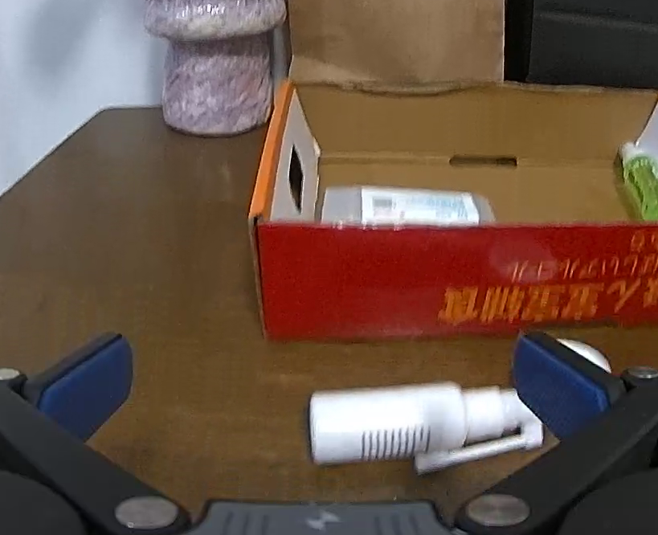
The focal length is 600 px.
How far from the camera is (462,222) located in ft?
0.90

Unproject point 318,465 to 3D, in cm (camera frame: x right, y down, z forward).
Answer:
(-0.4, 8.2, 23.7)

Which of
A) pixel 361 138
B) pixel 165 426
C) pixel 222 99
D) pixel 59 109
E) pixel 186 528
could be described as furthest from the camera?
pixel 59 109

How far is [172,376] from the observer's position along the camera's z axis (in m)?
0.28

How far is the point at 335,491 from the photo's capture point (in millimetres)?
226

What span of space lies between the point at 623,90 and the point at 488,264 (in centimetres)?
28.8

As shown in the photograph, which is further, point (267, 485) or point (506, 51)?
point (506, 51)

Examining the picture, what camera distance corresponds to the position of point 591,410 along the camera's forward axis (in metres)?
0.10

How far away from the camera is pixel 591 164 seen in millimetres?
483

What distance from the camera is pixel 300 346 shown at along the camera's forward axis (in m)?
0.30

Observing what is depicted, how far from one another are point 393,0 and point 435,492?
42.8 cm

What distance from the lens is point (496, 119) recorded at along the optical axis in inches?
18.35

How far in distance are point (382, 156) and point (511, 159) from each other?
4.44 inches

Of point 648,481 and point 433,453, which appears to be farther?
point 433,453

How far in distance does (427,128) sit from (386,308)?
0.23 metres

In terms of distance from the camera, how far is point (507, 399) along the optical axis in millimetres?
237

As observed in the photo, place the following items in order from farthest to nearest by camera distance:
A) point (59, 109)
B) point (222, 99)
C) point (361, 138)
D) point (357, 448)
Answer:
point (59, 109) > point (222, 99) > point (361, 138) > point (357, 448)

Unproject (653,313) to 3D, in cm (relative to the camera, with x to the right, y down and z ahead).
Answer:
(17.8, 3.0, 29.7)

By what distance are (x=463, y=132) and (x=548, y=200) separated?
0.304ft

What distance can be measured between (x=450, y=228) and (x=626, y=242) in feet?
0.30

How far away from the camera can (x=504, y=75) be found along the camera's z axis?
1.802 feet

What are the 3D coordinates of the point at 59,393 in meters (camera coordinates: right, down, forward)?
(-0.051, 0.025, 0.105)

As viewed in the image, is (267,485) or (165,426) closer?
(267,485)
